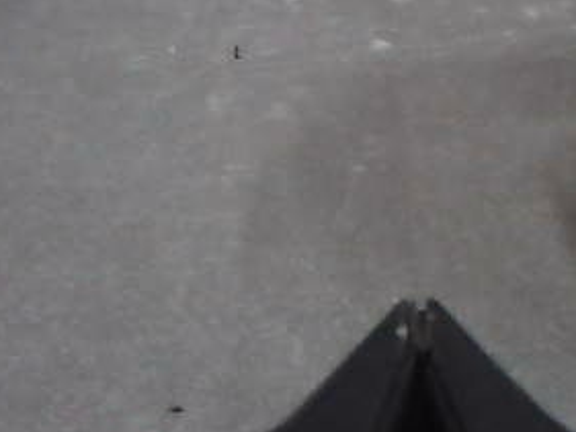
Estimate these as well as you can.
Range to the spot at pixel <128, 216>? 368 mm, roughly.
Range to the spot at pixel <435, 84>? 453 mm, roughly.
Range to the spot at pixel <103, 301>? 328 mm, roughly.
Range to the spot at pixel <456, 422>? 94 mm, roughly.
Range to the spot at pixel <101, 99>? 444 mm, roughly.
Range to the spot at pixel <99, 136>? 417 mm, roughly.
